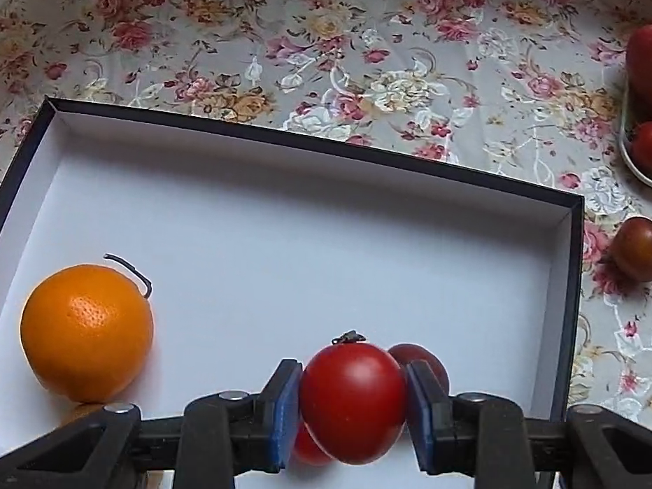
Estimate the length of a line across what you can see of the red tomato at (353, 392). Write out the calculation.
Real size ≈ 3.3 cm
Edges: (353, 341), (353, 464)
Size in pixels = 464 − 341 = 123 px
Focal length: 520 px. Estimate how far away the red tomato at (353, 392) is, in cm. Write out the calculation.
Distance = focal length × real size ÷ size in pixels = 520 × 3.3 ÷ 123 = 14.0 cm
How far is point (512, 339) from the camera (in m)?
0.263
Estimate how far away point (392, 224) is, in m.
0.284
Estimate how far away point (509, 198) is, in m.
0.264
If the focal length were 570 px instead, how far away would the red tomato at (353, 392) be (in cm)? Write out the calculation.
Distance = focal length × real size ÷ size in pixels = 570 × 3.3 ÷ 123 = 15.3 cm
